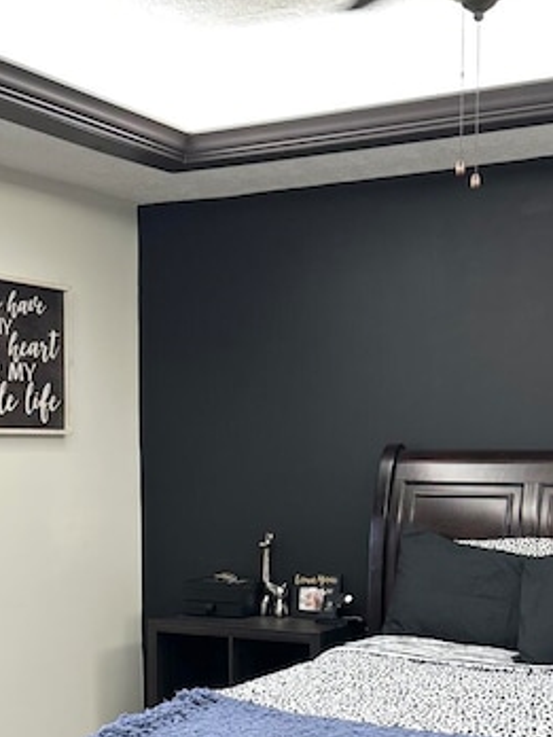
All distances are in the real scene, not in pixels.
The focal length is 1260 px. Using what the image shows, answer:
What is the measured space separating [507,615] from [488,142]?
5.04ft

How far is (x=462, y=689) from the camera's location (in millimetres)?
3213

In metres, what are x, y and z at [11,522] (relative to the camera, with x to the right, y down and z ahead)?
(-0.95, 0.55, 4.49)

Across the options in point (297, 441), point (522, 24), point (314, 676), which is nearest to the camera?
point (314, 676)

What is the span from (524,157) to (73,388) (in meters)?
1.84

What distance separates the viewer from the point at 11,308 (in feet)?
14.7

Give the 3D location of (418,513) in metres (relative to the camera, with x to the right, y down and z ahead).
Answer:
(0.50, 0.51, 4.46)

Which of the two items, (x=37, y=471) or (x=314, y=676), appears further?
(x=37, y=471)

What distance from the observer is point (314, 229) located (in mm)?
4898

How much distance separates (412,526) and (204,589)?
815 mm

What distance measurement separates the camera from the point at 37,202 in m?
4.70

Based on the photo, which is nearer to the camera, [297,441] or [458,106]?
[458,106]

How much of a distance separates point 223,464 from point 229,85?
1.44 metres

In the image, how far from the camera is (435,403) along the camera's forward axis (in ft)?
15.2

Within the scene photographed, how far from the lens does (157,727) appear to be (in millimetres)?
2749

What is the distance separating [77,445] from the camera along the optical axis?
4853mm

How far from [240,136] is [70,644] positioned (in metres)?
1.99

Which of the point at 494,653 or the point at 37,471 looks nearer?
the point at 494,653

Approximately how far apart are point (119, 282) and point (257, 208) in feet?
2.06

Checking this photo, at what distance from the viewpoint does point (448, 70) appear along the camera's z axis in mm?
4294

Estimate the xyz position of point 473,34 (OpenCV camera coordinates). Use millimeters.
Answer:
(611, -1026, 4130)

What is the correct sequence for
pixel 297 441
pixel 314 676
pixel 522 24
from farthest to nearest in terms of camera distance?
pixel 297 441 → pixel 522 24 → pixel 314 676

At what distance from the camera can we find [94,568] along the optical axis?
194 inches
